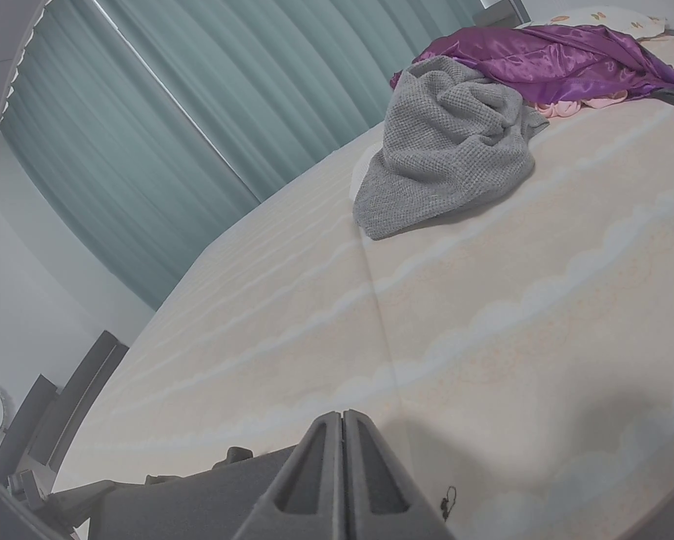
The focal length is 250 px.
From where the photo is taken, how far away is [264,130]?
1.298m

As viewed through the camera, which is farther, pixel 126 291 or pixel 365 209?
pixel 126 291

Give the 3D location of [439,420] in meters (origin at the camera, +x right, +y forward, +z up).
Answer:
(0.044, 0.092, -0.063)

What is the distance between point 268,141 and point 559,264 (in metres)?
1.511

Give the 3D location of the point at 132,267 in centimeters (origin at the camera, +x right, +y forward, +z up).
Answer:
(-179.3, 184.3, 4.9)

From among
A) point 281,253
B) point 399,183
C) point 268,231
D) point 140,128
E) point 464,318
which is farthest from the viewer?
point 140,128

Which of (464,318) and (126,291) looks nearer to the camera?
(464,318)

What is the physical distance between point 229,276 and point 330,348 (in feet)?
1.262

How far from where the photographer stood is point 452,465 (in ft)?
0.245

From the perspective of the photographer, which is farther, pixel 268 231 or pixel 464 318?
pixel 268 231

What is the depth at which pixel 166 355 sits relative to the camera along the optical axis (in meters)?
0.387

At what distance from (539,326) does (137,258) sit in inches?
96.79

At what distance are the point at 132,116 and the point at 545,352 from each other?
2.044 metres

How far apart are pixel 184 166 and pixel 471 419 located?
1821mm

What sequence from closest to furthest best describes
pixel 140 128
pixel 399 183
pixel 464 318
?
pixel 464 318 → pixel 399 183 → pixel 140 128

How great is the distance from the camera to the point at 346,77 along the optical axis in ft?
3.750

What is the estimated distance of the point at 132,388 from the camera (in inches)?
15.21

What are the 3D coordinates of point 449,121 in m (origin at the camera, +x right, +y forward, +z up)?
(0.092, 0.183, 0.123)

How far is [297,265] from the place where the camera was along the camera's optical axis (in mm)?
309

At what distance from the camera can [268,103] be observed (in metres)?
1.216

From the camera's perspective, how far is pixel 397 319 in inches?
5.91

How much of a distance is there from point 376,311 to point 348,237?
0.127 metres

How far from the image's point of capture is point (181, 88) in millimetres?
1135
